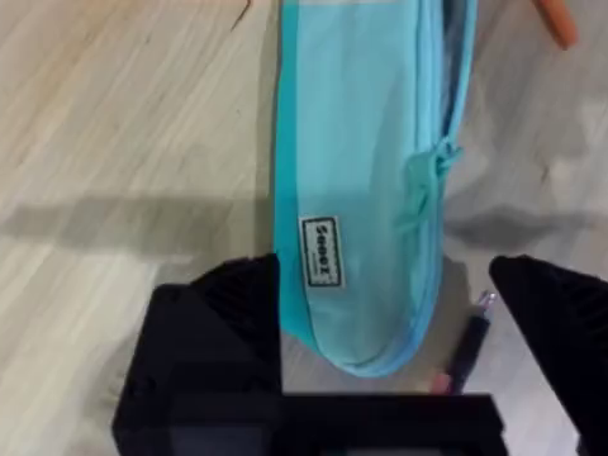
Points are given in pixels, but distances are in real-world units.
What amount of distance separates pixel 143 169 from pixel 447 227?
0.179 metres

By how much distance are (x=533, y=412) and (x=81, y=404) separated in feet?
0.851

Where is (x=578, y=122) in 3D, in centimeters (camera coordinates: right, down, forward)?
(18.0, -7.0, 31.3)

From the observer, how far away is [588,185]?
31.1 cm

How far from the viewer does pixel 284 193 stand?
23.6 centimetres

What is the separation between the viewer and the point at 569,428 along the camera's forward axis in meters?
0.292

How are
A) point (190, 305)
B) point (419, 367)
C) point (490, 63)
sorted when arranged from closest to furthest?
point (190, 305)
point (419, 367)
point (490, 63)

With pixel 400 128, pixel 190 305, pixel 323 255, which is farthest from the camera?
pixel 323 255

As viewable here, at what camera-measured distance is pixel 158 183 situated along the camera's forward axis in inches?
9.55

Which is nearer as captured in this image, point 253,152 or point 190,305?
point 190,305

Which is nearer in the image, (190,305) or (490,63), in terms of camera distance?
(190,305)

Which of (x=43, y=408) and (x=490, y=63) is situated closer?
(x=43, y=408)

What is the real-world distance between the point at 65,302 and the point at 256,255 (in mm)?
100

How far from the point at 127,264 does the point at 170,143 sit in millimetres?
68

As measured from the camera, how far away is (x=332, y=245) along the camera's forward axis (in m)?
0.211

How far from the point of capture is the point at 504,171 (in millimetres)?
296

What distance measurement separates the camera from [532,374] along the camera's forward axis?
28.9cm

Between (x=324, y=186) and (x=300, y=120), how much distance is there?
37 millimetres

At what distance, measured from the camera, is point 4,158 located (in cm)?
22.5

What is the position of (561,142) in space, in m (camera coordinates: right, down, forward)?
(0.167, -0.056, 0.308)

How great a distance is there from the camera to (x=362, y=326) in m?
0.203

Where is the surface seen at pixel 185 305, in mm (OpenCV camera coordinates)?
(-36, 23, 137)

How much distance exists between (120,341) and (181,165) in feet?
0.318
